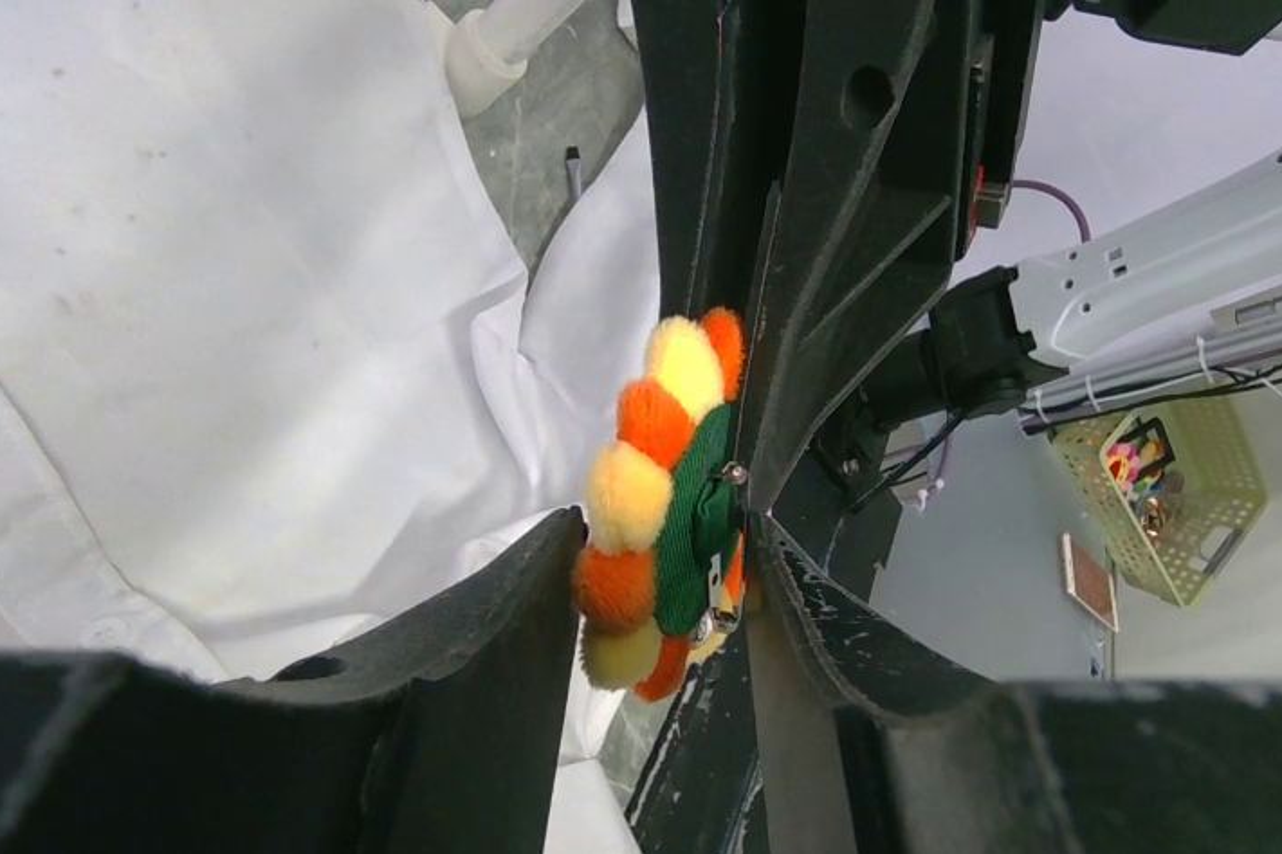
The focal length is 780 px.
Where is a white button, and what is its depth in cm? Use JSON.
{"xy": [109, 629], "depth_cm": 22.4}
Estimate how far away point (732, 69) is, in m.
0.128
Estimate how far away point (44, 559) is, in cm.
22.3
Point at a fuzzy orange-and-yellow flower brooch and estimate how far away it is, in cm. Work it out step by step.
Pixel: (660, 563)
Opposite edges: (657, 700), (660, 323)
Size in the image = √((660 − 657)² + (700 − 323)²) = 377 px
Actual size ≈ 6.4 cm
Distance = focal length × actual size ÷ size in the image = 780 × 6.4 ÷ 377 = 13.2 cm
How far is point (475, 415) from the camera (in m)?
0.343
